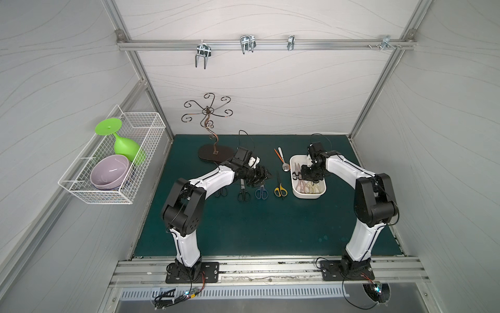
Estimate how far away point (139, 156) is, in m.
0.640
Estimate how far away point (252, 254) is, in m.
0.814
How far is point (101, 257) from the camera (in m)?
0.697
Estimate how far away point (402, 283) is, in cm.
76.0
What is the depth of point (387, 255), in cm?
79.9
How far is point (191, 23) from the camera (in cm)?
78.1
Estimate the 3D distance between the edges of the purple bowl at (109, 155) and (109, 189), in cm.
12.1
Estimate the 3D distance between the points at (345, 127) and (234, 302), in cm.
110.2
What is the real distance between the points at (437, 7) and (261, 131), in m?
0.902
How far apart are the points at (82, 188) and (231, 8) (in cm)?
82.0
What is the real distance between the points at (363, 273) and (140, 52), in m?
1.331
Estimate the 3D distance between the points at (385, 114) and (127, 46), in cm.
123.1
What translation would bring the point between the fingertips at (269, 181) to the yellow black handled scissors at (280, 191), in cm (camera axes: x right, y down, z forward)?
6.3, 6.2, 8.0
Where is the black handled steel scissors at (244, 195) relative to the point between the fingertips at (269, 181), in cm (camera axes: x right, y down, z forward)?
-12.1, 8.0, 6.3
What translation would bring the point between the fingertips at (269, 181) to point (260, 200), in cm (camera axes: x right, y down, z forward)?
-4.3, 10.3, 6.0
